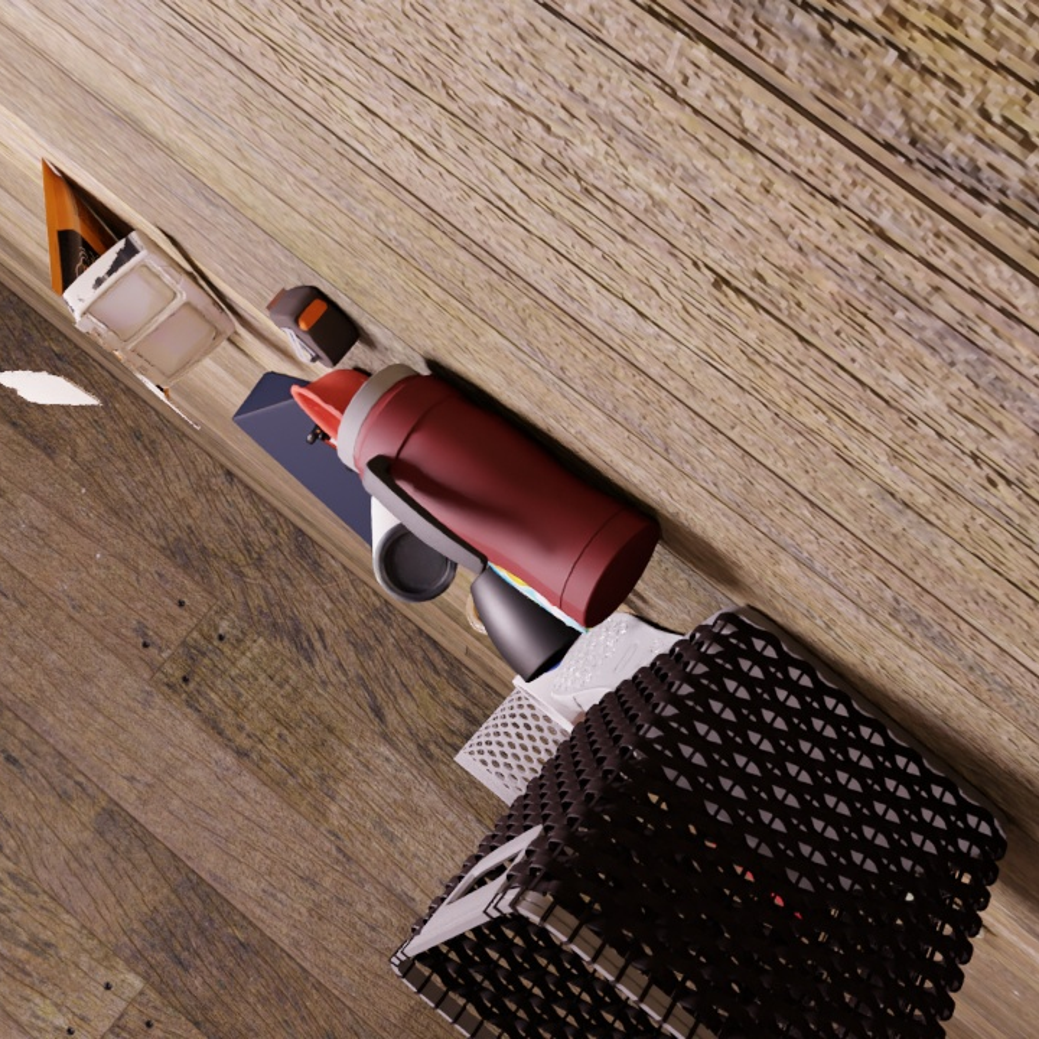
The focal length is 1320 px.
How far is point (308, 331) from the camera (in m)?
0.908
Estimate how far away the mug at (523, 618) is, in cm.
121.5
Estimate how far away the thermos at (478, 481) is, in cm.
81.7
